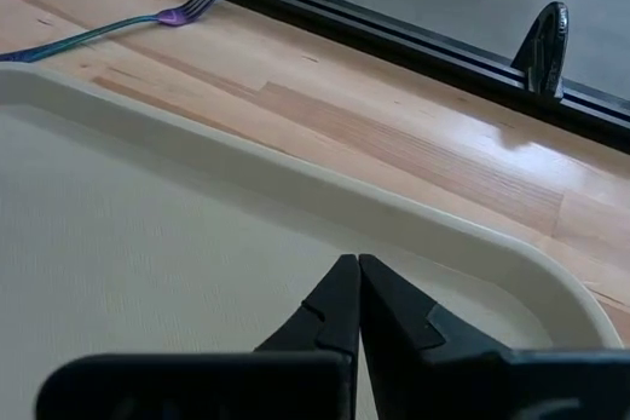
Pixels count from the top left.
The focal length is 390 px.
Is the gripper going to be short of the slim fork at 99,33 even after moving 150 millimeters in the direction it points? yes
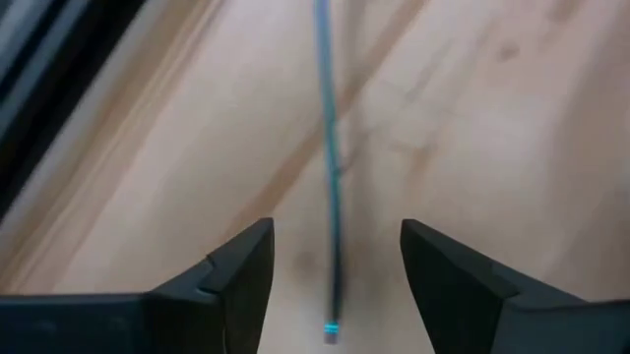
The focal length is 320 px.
Is the gripper going to be short of the blue-handled fork at 328,147 even after moving 30 millimeters in the direction it points? no
